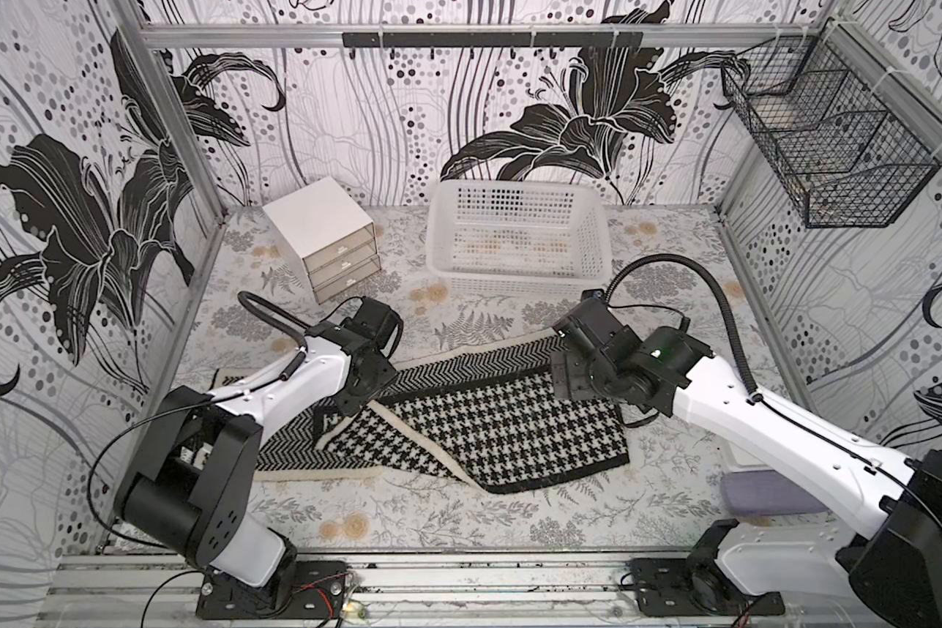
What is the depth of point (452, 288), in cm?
105.3
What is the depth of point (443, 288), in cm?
106.9
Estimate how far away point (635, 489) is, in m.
0.841
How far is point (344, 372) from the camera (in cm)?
63.3
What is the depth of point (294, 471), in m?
0.863
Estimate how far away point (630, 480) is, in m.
0.850
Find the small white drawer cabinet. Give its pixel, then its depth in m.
(334, 244), 0.998 m
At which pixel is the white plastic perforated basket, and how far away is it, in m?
(487, 238), 1.168 m
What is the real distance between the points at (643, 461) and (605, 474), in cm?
6.7
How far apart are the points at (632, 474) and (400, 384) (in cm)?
40.8
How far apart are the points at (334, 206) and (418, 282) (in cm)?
22.9
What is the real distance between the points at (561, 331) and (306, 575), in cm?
51.9
